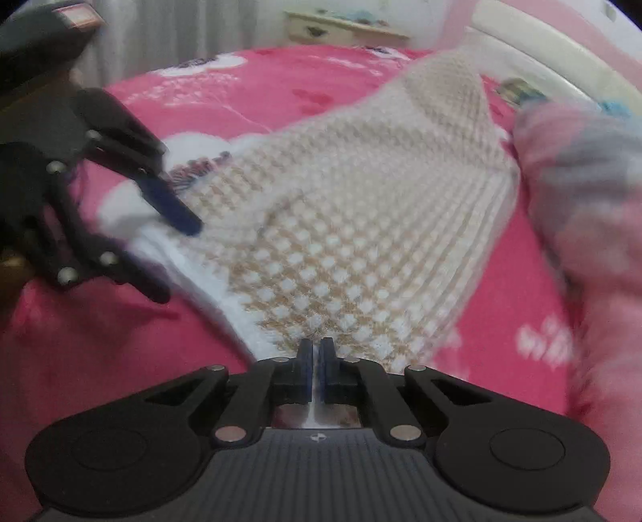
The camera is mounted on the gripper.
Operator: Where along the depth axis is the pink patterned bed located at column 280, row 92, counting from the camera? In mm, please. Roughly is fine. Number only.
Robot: 462
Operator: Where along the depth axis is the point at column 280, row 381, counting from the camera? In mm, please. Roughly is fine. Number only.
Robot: 94
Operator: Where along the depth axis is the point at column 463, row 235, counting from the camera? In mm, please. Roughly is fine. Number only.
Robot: 244
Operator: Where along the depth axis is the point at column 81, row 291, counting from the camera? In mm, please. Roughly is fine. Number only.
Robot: 183
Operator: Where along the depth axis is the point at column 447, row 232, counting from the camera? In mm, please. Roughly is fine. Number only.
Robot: 243
